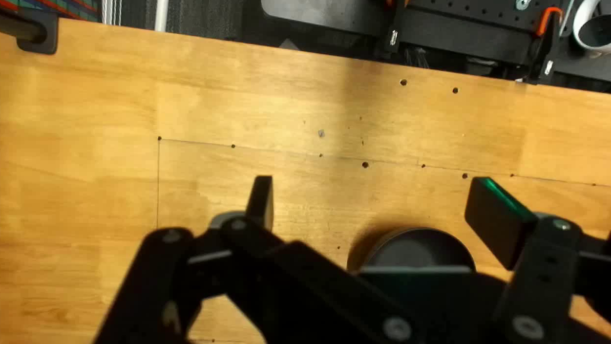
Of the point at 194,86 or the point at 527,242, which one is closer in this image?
the point at 527,242

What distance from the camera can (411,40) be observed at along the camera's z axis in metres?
0.52

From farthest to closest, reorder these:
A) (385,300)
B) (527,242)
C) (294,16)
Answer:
(294,16) > (527,242) > (385,300)

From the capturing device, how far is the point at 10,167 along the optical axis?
0.49 metres

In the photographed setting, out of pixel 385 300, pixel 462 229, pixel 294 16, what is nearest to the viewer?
pixel 385 300

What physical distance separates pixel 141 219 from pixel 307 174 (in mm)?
246

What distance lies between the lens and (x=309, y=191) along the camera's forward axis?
532 millimetres

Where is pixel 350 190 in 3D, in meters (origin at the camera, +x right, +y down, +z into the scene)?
(0.068, 0.028, 0.538)

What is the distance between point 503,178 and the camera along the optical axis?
558mm

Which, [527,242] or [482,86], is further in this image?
[482,86]

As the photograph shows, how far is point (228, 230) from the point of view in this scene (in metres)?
0.11

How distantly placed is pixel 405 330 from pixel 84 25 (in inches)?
22.25

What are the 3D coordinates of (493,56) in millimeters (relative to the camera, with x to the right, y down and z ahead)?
(277, -171, 530)

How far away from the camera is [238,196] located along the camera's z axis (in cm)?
52.2

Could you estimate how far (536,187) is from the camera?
1.846ft

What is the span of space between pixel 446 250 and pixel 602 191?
27.4 centimetres

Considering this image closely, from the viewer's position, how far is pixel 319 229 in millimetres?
540

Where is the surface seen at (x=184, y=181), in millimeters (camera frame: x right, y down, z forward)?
(-173, 14, 513)

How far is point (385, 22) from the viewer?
0.50 m

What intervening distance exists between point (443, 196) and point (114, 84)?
1.653 ft

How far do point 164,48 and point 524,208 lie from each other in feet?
1.61

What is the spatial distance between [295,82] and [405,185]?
226 millimetres

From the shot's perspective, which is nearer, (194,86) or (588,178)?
(194,86)
